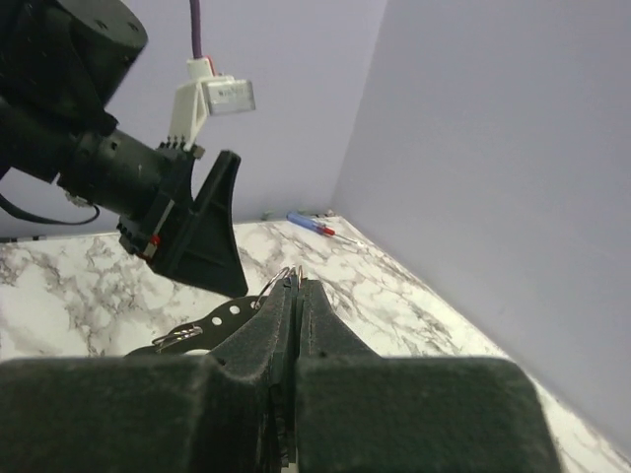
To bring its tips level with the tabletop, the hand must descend thirty-three centimetres.
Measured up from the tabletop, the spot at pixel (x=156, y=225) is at twenty-seven centimetres.
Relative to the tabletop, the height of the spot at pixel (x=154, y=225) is twenty-seven centimetres.
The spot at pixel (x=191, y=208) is twenty-nine centimetres above the tabletop.
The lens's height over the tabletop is forty-two centimetres.
